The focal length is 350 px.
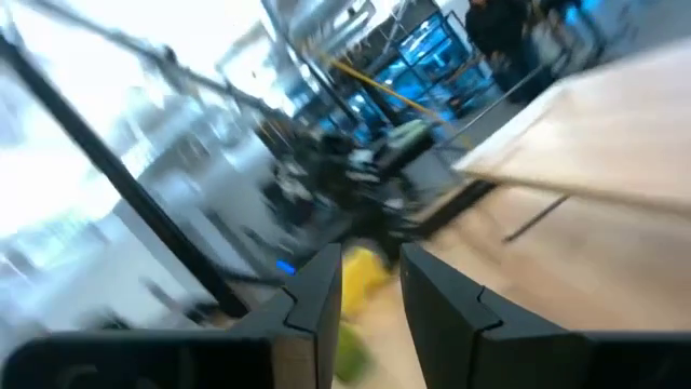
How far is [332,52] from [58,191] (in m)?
3.289

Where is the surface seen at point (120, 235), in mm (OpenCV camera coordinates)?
(-2404, 410, 3782)

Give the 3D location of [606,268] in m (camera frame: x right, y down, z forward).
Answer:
(0.278, 0.075, 0.369)

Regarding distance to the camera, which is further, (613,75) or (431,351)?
(613,75)

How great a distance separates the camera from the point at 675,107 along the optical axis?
0.804ft

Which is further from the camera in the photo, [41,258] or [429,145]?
[41,258]

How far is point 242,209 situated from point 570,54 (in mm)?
3849

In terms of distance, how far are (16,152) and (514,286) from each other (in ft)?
13.232

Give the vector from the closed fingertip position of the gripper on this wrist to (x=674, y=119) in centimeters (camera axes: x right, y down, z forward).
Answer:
(21.1, -7.0, 12.5)

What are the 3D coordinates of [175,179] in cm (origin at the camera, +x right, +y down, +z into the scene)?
(-193.4, -19.8, 405.8)

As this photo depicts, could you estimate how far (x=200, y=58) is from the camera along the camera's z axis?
3.605 meters

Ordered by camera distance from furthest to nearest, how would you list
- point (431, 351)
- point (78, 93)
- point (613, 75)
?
point (78, 93)
point (613, 75)
point (431, 351)

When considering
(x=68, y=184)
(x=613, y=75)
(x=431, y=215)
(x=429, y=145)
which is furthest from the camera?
(x=68, y=184)

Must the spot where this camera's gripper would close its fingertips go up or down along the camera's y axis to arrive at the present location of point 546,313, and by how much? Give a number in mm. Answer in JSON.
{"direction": "down", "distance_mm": 106}

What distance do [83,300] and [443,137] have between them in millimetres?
4004

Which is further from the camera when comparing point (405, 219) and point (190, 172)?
point (190, 172)

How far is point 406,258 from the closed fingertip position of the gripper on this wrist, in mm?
14

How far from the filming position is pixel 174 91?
152.01 inches

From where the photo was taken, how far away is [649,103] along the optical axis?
0.900 ft

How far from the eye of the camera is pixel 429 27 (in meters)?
4.271

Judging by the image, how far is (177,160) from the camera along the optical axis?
4.007 meters

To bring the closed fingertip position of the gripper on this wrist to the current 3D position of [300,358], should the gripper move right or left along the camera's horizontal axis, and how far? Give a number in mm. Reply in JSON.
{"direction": "left", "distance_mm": 16}

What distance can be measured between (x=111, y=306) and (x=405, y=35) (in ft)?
14.811

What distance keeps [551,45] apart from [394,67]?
5.623ft

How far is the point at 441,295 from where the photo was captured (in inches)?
2.94

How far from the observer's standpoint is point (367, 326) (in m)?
0.624

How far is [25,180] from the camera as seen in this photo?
3.144 m
